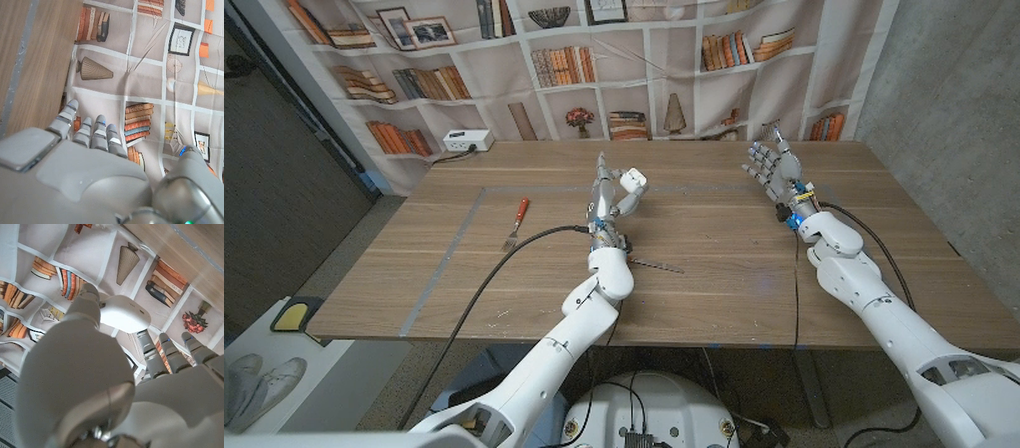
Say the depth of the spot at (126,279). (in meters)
approx. 0.526 meters

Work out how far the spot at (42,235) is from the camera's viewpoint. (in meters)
approx. 0.603 meters

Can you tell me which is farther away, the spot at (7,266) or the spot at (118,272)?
the spot at (7,266)

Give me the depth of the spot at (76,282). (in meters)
approx. 0.615 meters

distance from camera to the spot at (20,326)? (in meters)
approx. 0.737 meters

